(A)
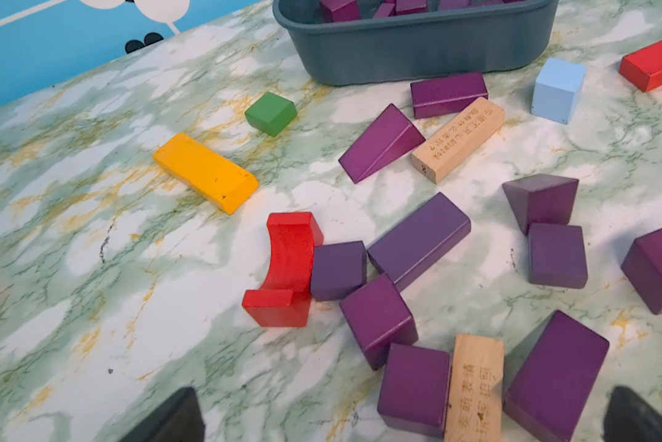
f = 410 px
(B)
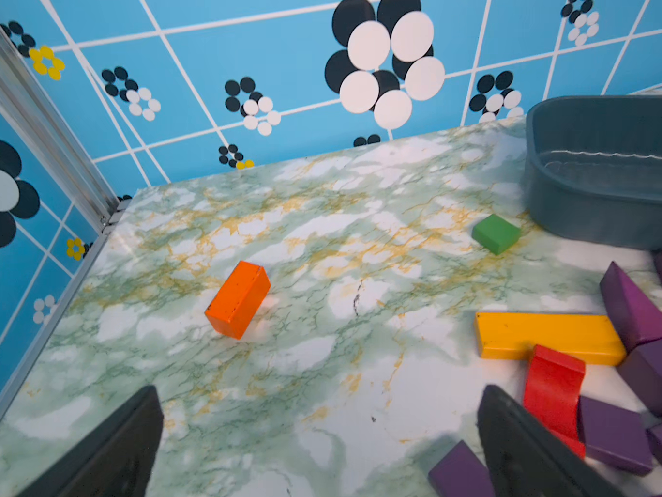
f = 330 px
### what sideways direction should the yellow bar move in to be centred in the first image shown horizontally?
right

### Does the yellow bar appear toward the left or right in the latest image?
right

